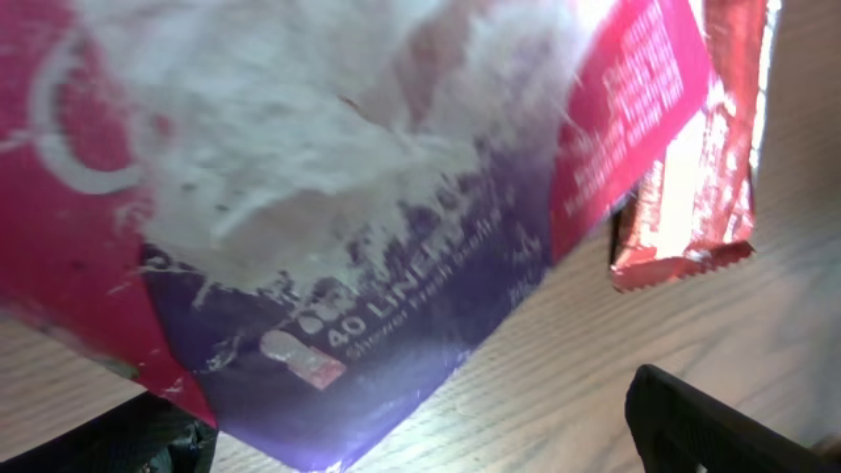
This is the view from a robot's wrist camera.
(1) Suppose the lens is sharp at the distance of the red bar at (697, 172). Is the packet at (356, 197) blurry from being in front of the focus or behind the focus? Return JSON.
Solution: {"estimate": "in front of the focus"}
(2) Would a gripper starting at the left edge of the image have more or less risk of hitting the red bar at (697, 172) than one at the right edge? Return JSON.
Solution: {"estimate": "less"}
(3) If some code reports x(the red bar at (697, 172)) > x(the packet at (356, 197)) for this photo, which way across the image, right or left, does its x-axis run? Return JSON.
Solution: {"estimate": "right"}
